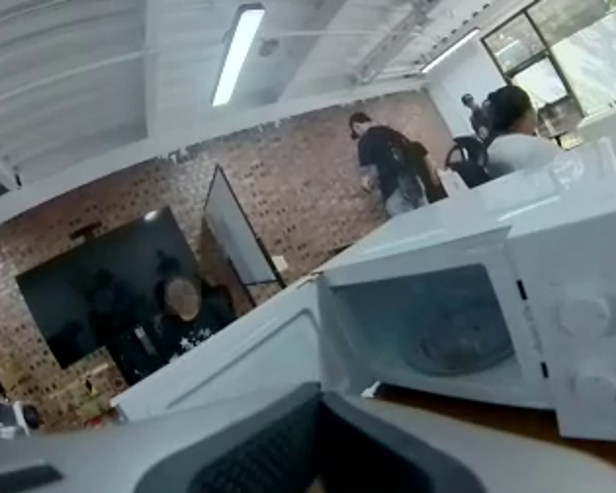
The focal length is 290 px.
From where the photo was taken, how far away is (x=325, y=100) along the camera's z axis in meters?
4.096

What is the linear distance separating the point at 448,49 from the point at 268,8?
12.039 feet

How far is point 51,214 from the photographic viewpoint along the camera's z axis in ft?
7.837

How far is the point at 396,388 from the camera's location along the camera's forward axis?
49.7 centimetres

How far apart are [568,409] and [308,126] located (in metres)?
4.075

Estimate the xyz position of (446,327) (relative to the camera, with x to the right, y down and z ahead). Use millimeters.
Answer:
(252, 150, 499)

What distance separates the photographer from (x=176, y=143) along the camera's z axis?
10.063 feet

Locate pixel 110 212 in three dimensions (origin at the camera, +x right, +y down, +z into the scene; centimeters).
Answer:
(-197.5, -32.9, 264.6)

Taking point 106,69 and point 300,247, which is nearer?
point 106,69

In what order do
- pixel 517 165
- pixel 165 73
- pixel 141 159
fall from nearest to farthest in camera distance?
pixel 517 165 < pixel 165 73 < pixel 141 159

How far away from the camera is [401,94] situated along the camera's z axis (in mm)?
4888

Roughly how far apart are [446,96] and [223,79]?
4.499 meters

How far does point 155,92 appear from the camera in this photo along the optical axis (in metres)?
2.270

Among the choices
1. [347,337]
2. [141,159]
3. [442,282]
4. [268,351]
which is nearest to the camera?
[268,351]

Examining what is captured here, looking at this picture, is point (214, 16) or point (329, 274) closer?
point (329, 274)

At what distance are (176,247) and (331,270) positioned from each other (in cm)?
201.9

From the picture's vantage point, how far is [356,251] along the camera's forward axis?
19.55 inches

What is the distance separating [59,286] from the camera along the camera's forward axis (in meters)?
1.749

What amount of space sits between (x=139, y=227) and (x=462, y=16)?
17.969 feet

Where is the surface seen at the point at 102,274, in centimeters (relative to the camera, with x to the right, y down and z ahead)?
(-150.0, 21.5, 192.6)

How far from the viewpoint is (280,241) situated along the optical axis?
335.4 centimetres

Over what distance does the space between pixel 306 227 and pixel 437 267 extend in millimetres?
3229
